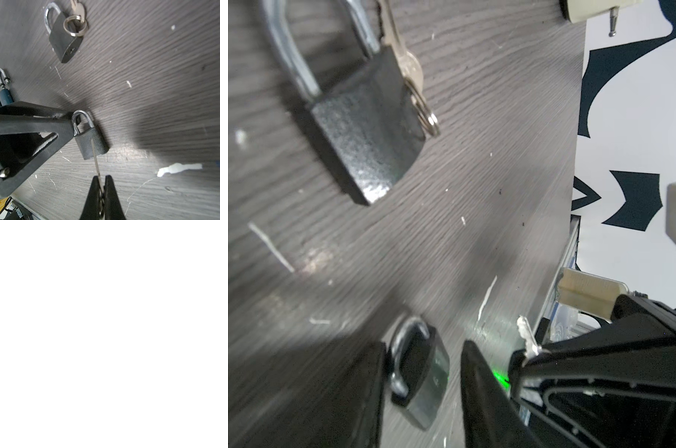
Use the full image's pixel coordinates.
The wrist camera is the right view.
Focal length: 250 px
Q: What is the vertical displacement of the larger padlock at 368,127 from the gripper axis in the tool frame, in metres?
A: up 0.077m
Q: sideways offset the larger padlock at 368,127 vs gripper
Report lengths in metres.
A: left 0.013m
Q: Along the direction of approach, how far does the larger padlock at 368,127 lie ahead of the tips, in metres?
A: 0.006m
